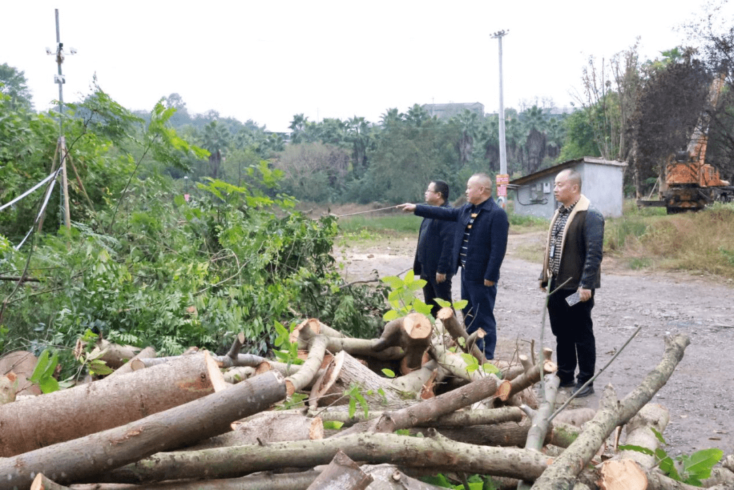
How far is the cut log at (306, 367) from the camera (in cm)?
358.8
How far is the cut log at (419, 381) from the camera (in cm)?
391.4
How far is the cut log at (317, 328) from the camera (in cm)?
412.9
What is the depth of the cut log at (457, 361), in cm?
404.3
